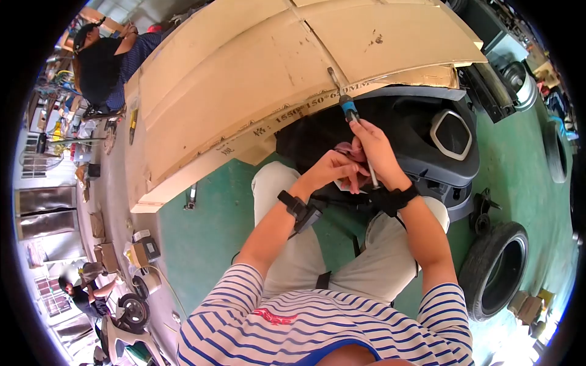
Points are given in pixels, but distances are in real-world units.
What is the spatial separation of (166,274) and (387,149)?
1.613 metres

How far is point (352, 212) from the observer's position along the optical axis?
0.772m

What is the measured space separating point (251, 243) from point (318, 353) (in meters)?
0.262

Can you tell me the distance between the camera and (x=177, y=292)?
109.7 centimetres

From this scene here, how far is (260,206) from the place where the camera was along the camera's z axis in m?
0.444

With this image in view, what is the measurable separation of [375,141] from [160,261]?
159.5 centimetres

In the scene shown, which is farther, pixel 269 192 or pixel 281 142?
pixel 281 142

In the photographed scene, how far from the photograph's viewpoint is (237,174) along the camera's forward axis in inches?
38.39

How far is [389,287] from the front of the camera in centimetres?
35.5

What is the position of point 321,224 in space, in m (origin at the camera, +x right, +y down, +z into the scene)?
(0.103, 0.130, 0.869)

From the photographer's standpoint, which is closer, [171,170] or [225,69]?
[225,69]

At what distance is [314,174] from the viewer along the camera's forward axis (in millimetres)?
359

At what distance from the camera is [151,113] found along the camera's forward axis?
1.632 ft

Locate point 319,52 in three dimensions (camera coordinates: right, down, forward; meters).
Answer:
(0.046, -0.328, 0.335)

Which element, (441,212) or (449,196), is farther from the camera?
(449,196)

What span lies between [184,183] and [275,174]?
431 millimetres

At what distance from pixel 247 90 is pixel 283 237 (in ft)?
1.136

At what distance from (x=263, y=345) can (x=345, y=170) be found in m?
0.290

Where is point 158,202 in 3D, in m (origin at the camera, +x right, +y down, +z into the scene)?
(-0.622, 0.029, 0.660)

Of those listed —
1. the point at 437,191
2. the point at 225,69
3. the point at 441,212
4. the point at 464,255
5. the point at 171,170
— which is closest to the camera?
the point at 441,212

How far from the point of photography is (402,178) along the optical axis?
0.925 ft

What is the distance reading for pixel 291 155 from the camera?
64.8 cm

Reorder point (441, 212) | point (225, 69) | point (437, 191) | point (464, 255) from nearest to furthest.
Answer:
1. point (441, 212)
2. point (225, 69)
3. point (437, 191)
4. point (464, 255)
